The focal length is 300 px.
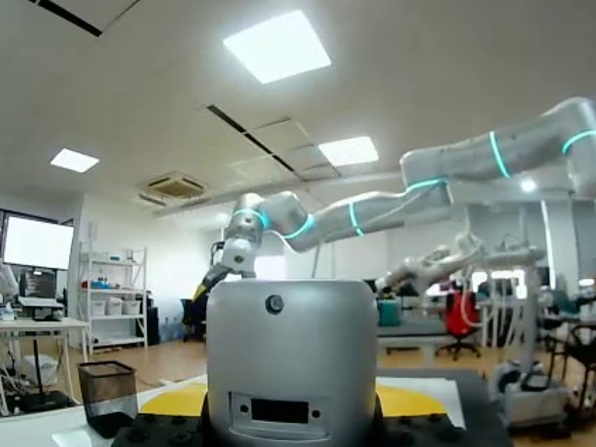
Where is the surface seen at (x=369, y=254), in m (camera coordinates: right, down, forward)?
(1.233, 0.524, 5.055)

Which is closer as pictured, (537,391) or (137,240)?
(537,391)

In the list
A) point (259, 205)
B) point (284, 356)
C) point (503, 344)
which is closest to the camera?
point (284, 356)

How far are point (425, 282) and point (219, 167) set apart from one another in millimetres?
3075

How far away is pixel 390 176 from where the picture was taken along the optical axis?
400.7 centimetres

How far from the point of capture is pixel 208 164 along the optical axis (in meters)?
3.745

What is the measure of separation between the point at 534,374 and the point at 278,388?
234.7cm

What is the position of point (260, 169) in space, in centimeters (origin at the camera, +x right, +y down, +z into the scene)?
(-50.6, -73.7, 402.2)

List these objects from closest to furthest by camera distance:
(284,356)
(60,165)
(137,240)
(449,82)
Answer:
(284,356)
(449,82)
(60,165)
(137,240)

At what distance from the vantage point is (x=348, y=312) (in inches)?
3.09

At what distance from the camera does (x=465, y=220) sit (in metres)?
4.599

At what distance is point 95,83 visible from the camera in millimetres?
1931

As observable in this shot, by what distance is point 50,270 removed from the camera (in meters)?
1.726

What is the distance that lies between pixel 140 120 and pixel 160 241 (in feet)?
10.695

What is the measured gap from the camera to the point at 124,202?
4833mm

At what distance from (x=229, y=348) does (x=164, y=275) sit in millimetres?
5846

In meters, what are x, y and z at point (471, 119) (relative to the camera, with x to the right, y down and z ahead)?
(1.765, -1.133, 2.592)

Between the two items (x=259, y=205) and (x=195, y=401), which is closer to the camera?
(x=195, y=401)

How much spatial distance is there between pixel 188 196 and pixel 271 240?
5.715ft

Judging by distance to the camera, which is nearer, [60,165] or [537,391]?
[537,391]

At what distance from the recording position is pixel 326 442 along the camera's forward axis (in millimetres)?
66

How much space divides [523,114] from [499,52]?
1.015 metres

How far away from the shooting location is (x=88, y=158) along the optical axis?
10.011ft
